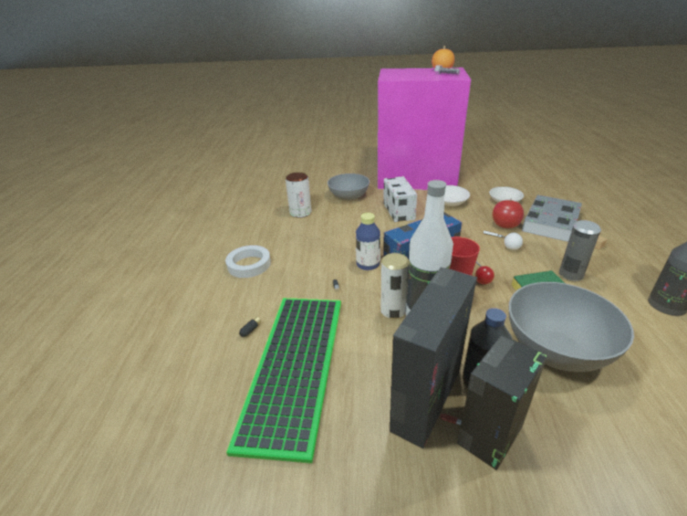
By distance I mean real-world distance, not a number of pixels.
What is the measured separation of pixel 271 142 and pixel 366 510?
156.4 centimetres

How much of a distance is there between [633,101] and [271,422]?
8.132 feet

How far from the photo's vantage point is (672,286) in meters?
0.797

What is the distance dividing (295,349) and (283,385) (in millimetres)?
82

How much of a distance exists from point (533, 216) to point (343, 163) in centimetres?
74.0

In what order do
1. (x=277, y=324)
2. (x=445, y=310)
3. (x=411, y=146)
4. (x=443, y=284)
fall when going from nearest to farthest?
(x=445, y=310), (x=443, y=284), (x=277, y=324), (x=411, y=146)

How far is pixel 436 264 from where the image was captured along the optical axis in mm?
724

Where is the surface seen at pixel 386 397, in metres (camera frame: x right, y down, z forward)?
(0.073, 0.237, 0.691)

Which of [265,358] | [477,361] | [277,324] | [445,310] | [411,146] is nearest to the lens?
[445,310]

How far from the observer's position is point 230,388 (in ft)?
2.365

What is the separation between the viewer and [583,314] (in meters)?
0.787

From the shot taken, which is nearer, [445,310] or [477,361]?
[445,310]

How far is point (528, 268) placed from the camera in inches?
38.44

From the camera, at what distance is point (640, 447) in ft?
1.972

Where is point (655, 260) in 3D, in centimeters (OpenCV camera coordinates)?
(75.5, 0.7, 98.0)

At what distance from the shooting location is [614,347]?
2.334ft

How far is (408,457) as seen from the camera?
1.982 ft

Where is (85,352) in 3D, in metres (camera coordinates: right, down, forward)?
(-0.508, 0.185, 0.809)

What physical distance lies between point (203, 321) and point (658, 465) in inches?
32.14

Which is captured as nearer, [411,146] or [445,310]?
[445,310]

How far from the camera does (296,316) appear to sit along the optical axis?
33.38 inches

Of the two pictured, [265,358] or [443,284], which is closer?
[443,284]

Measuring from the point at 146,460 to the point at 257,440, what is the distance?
0.170m
